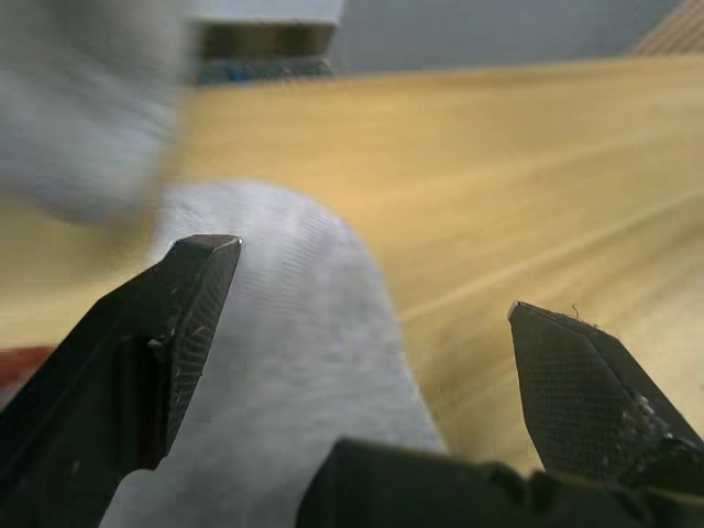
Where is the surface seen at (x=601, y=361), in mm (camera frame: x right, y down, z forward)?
(41, 16, 69)

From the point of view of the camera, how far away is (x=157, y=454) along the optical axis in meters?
0.067

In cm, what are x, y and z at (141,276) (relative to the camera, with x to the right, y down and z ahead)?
(-3.4, 0.2, 7.0)

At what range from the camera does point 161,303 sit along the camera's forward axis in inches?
2.53

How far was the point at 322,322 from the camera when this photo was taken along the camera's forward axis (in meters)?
0.117

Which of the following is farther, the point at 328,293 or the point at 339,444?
the point at 328,293

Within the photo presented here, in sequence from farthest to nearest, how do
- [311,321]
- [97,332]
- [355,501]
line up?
[311,321]
[97,332]
[355,501]

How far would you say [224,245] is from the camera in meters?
0.085

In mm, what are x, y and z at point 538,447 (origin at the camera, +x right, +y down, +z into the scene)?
(36, 35, 82)

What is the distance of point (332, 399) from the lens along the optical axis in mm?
107

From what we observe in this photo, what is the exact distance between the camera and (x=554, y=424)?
7.7 cm

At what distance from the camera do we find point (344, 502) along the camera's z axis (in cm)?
3.7

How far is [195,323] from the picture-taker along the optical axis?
68 millimetres

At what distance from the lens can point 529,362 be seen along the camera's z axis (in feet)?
0.298

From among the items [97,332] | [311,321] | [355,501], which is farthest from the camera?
[311,321]

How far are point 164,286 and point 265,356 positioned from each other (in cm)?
4.4

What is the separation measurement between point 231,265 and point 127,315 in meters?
0.031

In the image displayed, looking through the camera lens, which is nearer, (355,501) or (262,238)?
(355,501)

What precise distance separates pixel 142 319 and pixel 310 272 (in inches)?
2.58

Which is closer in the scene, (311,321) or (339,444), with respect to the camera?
(339,444)

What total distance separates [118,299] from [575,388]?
0.247 ft

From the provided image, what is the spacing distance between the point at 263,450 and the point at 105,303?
48mm

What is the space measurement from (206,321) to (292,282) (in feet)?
0.150
